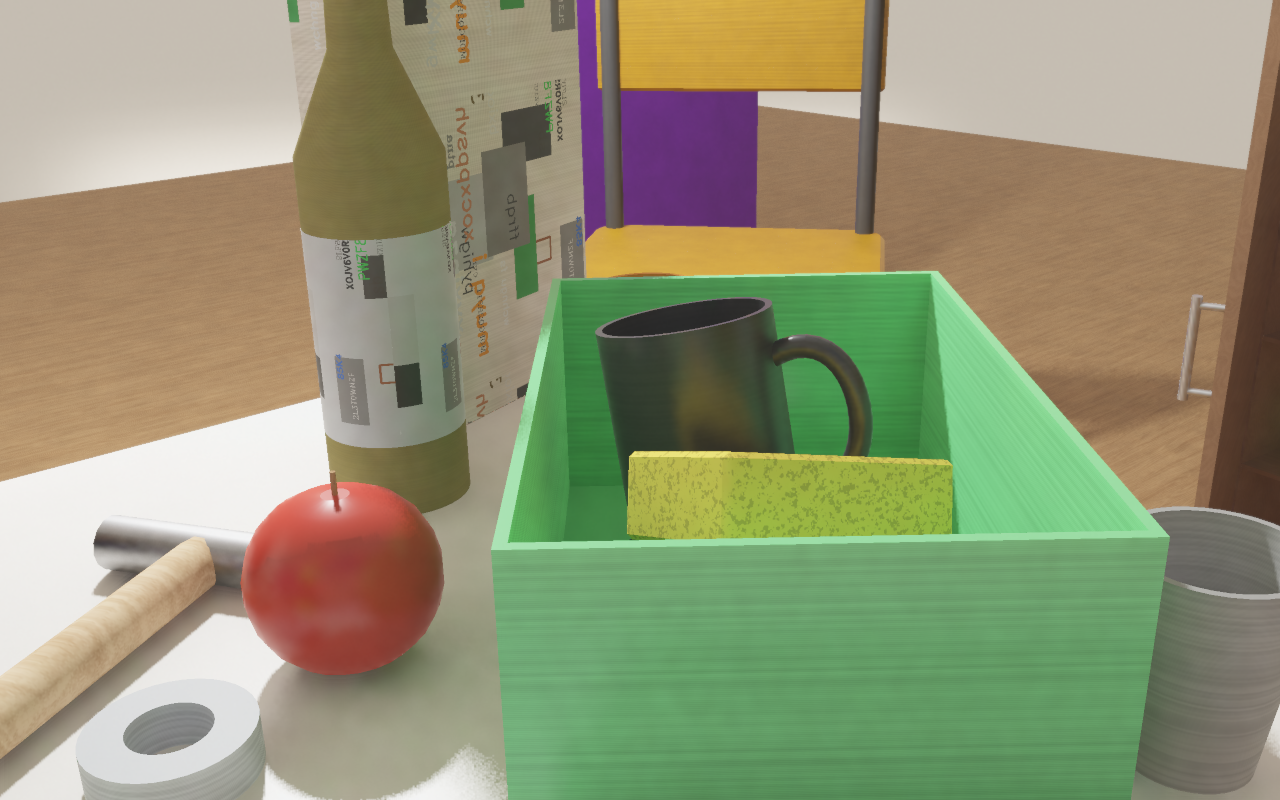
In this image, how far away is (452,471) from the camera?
670 mm

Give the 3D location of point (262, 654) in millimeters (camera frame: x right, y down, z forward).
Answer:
(-163, 110, 538)

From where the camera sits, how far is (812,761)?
395mm

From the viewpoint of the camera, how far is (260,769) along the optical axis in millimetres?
462

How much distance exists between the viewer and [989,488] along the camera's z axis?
541 mm

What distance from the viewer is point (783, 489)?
1.390ft

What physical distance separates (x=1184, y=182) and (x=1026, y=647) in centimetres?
451.2

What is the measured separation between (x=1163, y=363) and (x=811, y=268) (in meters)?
1.324

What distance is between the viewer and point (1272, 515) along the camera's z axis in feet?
5.921

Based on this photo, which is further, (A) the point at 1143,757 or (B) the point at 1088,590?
(A) the point at 1143,757

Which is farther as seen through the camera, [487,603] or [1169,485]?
[1169,485]

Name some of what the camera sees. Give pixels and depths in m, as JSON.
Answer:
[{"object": "cup", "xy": [1213, 652], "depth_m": 0.413}, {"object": "sponge", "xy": [785, 496], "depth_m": 0.424}]

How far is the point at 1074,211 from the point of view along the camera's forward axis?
13.207 ft

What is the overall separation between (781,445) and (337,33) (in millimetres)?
290

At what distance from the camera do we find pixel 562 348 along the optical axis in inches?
25.48

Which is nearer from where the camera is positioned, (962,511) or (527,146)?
(962,511)

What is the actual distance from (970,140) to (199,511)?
16.680 feet

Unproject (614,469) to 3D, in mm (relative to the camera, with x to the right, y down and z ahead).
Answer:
(-14, 38, 681)
